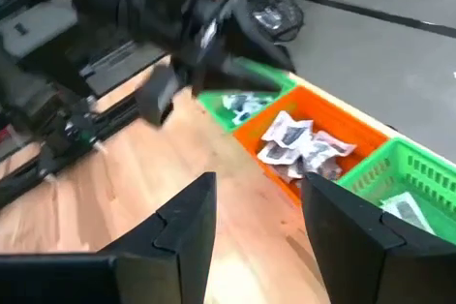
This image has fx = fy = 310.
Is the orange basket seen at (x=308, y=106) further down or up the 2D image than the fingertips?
up
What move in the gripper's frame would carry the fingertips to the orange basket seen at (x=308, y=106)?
right by 8.6 cm, down by 6.1 cm and forward by 29.7 cm
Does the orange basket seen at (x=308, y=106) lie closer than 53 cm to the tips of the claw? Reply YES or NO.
YES
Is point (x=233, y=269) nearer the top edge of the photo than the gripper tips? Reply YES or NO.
NO
